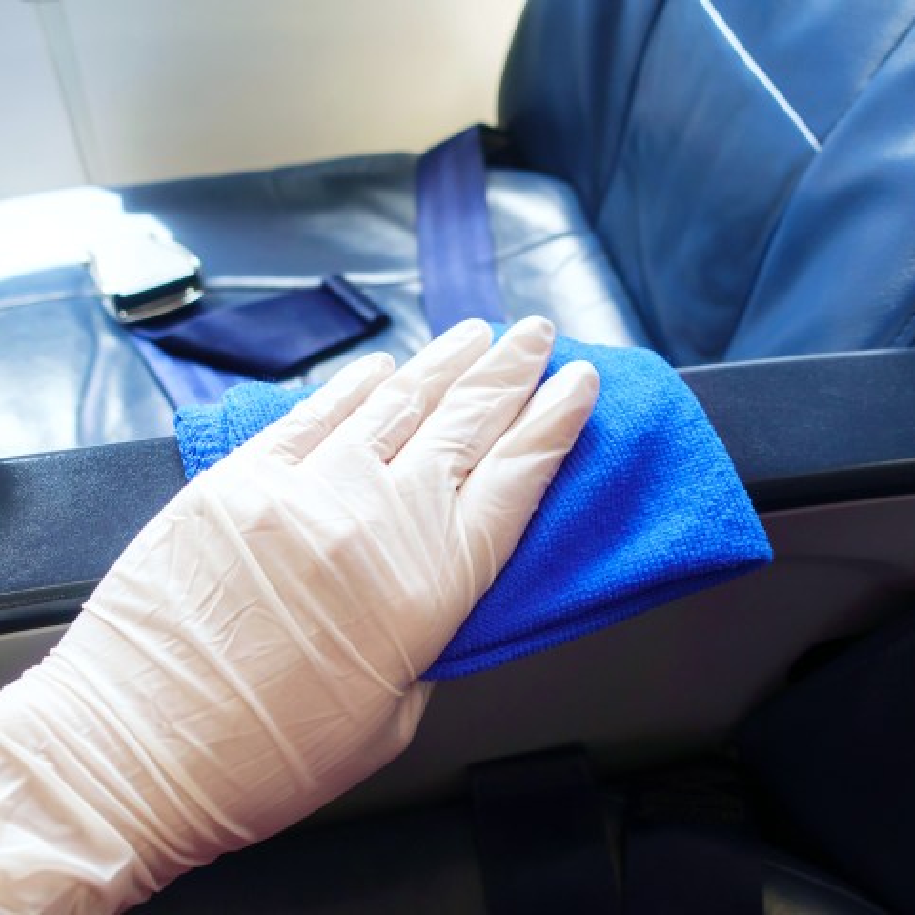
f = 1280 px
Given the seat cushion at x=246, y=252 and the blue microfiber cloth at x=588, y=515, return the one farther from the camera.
the seat cushion

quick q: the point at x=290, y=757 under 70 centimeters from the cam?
yes

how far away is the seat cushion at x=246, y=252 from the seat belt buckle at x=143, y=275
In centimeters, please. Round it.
about 6 centimeters

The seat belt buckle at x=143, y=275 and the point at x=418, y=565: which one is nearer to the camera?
the point at x=418, y=565

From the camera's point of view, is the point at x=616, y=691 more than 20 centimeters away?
yes

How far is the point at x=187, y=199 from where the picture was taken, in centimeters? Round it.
about 68 centimeters

